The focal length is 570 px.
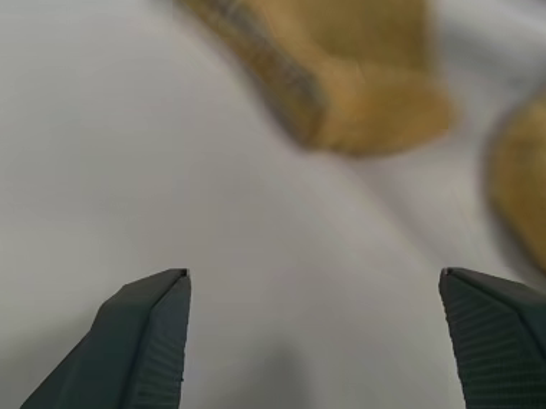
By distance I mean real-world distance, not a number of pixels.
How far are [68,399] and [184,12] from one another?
0.433 ft

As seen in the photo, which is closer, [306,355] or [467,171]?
[306,355]

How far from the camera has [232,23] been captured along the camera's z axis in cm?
17.2

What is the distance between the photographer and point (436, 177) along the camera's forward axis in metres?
0.171

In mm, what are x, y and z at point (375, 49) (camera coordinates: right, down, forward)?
(33, -50, 187)

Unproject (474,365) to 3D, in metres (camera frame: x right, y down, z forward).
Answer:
(0.032, 0.025, 0.088)

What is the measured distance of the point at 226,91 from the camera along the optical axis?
0.158 metres

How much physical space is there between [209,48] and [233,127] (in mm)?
29

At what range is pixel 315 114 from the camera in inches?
6.26

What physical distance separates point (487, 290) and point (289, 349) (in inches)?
1.74

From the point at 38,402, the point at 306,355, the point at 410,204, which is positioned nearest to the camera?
the point at 38,402

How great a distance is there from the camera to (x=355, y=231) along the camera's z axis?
0.476ft

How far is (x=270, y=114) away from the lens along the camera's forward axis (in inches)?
6.28

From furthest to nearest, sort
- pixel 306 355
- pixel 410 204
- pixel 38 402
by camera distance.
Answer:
pixel 410 204
pixel 306 355
pixel 38 402

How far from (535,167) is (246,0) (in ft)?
0.342

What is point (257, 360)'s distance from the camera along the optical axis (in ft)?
0.361

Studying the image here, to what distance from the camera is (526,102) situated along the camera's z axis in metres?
0.216

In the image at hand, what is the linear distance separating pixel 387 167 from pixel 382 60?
0.041m

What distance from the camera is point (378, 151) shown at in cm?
16.7

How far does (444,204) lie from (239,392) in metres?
0.090

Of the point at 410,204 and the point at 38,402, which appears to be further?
the point at 410,204

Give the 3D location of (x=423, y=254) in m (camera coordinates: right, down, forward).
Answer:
(0.039, 0.013, 0.150)
